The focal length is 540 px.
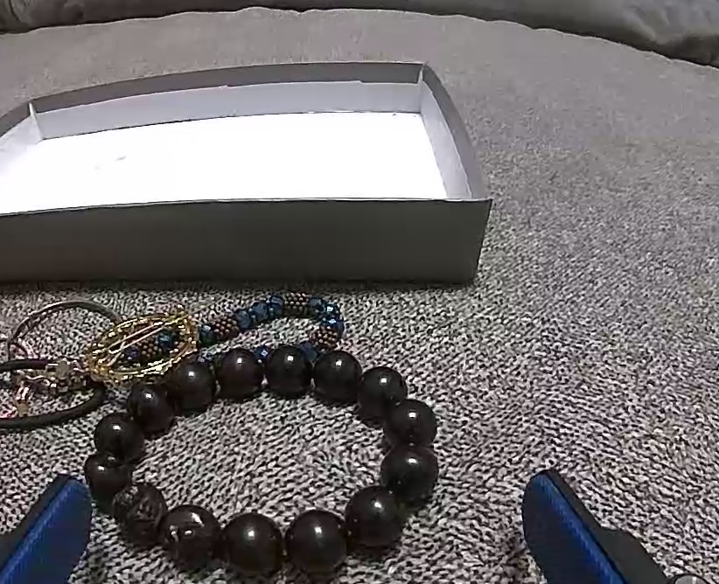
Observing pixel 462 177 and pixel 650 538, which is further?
pixel 462 177

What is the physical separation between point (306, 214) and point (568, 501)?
0.13 m

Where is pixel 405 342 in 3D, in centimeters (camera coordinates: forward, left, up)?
(17.4, -1.5, -1.6)

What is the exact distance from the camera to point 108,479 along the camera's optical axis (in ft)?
0.39

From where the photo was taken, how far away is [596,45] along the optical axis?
2.155 ft

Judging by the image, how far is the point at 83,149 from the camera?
320 millimetres

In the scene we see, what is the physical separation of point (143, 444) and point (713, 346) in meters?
0.20

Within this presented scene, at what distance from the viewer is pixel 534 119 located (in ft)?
1.21

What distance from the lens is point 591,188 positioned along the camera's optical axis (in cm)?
27.9

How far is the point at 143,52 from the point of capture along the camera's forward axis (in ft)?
1.79

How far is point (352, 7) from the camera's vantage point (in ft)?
2.40

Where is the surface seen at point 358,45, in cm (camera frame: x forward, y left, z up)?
(53.2, -0.4, 26.3)

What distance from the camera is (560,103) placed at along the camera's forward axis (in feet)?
1.34

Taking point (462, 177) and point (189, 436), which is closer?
point (189, 436)

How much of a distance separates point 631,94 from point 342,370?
18.69 inches

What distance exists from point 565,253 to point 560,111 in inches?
8.74
